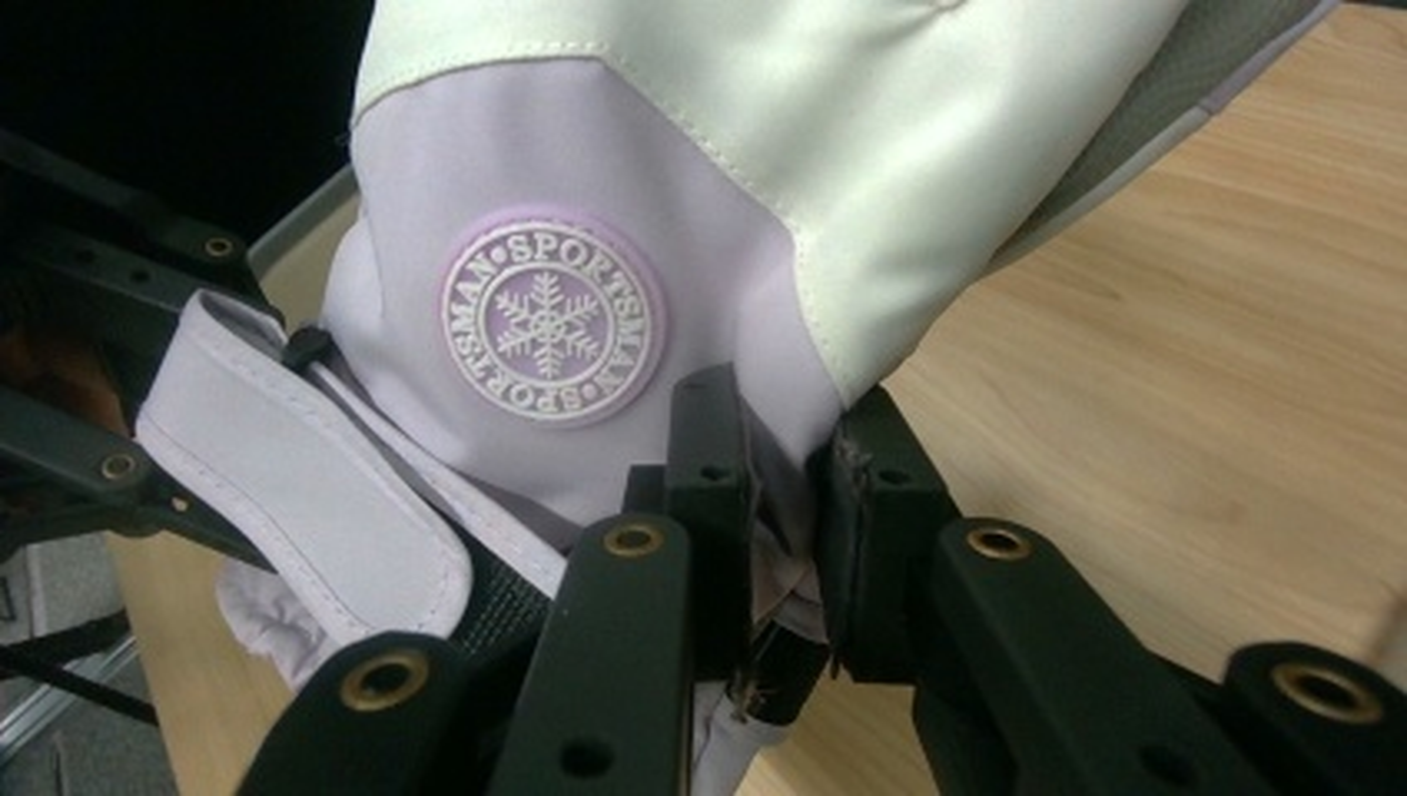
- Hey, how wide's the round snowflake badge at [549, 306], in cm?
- Roughly 2.6 centimeters.
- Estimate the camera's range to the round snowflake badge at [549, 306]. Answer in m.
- Roughly 0.083 meters.
